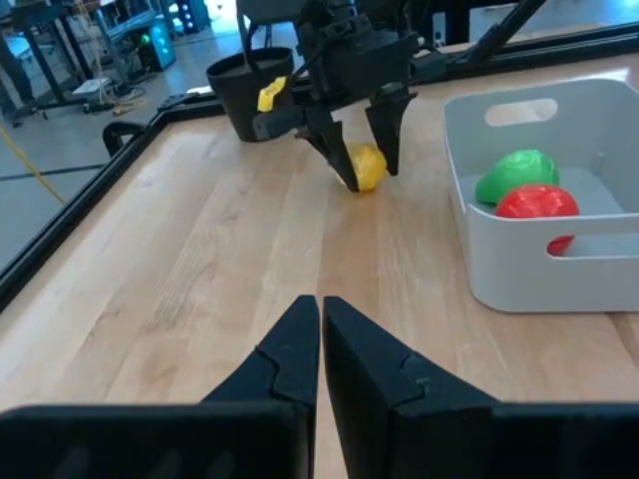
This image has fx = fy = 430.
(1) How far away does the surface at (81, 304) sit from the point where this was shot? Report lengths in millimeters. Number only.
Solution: 374
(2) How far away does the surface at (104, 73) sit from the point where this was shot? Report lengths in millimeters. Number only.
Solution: 4163
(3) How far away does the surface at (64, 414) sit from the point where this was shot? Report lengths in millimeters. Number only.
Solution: 33
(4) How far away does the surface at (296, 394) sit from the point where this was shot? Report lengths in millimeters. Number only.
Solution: 60
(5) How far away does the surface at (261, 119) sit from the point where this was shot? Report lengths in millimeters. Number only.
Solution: 367
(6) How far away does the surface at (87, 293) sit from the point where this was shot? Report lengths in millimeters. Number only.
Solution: 385
